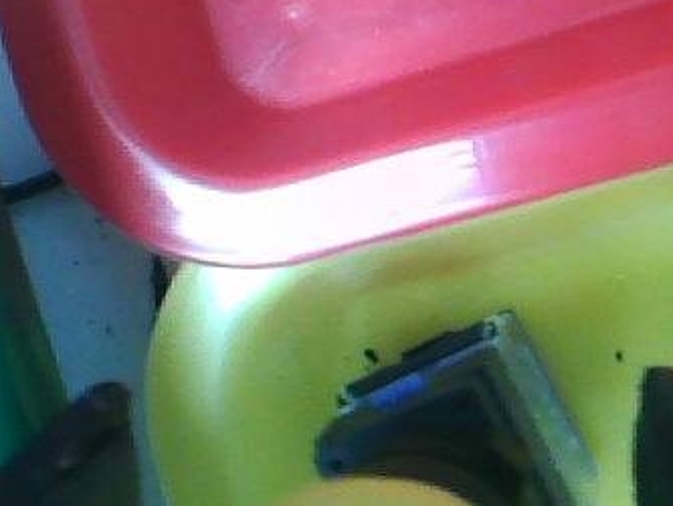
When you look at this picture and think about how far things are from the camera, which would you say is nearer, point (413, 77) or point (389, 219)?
point (389, 219)
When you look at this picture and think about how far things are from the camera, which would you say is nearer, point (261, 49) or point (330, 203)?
point (330, 203)
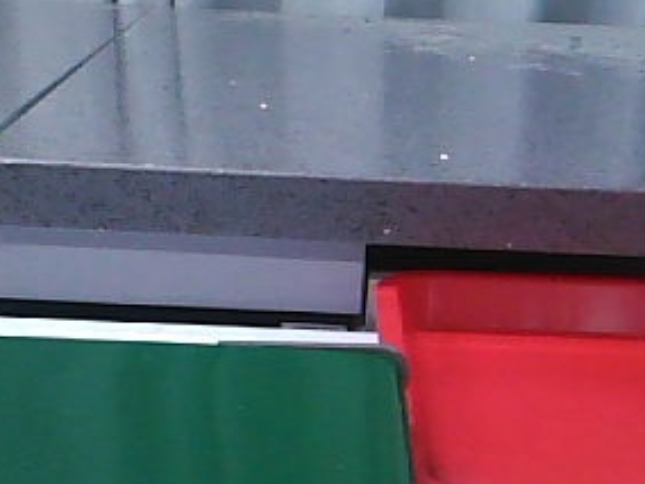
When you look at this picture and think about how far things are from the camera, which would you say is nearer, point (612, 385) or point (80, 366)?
point (80, 366)
